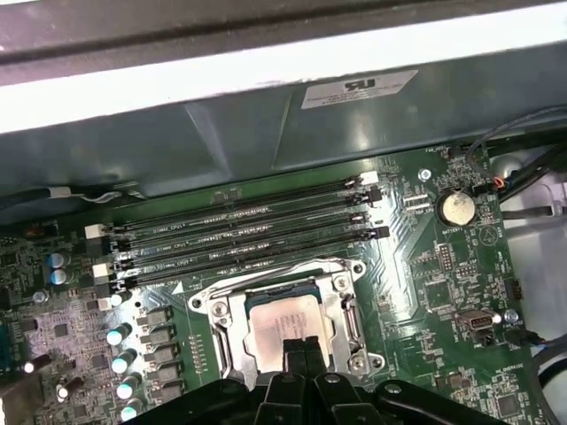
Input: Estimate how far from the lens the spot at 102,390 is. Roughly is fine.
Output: Depth: 191mm.
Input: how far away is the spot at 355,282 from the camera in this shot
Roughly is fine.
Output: It's roughly 205mm from the lens.
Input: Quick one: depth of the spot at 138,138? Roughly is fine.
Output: Close to 107mm.
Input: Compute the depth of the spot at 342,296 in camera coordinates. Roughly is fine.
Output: About 199mm from the camera.
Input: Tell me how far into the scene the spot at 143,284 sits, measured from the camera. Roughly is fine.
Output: It's 194mm away.
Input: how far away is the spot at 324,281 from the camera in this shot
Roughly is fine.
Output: 197mm, roughly.
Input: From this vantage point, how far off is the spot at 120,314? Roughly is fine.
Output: About 194mm.
